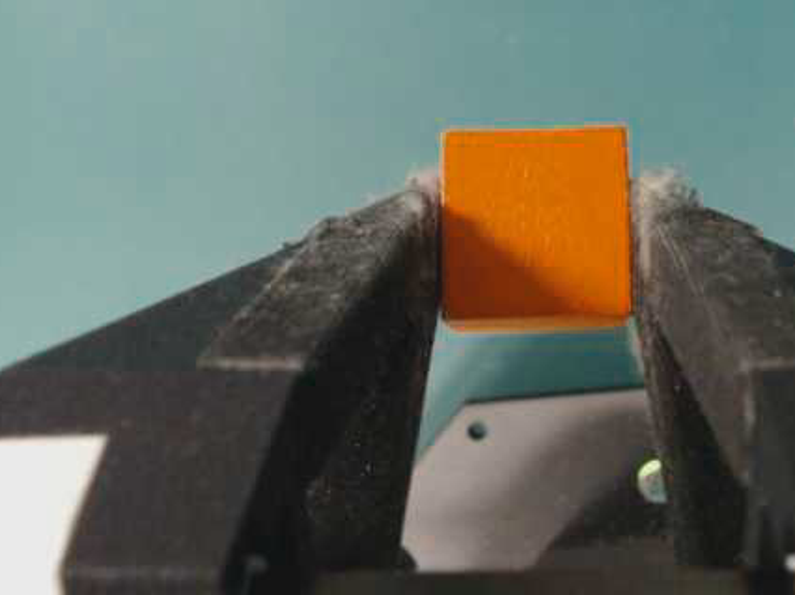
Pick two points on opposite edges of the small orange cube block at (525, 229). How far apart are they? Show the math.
Actual size ≈ 2.2 cm
Edge pixels: (442, 231), (632, 227)
Apparent size = √((632 - 442)² + (231 - 227)²) = 190 px
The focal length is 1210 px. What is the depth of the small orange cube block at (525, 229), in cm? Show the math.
Distance = focal length · actual size / apparent size = 1210 · 2.2 / 190 = 14.0 cm
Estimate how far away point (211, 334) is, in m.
0.097
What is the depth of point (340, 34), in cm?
33.3
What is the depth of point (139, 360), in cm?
9.0
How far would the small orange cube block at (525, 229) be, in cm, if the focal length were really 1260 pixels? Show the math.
Distance = focal length · actual size / apparent size = 1260 · 2.2 / 190 = 14.6 cm
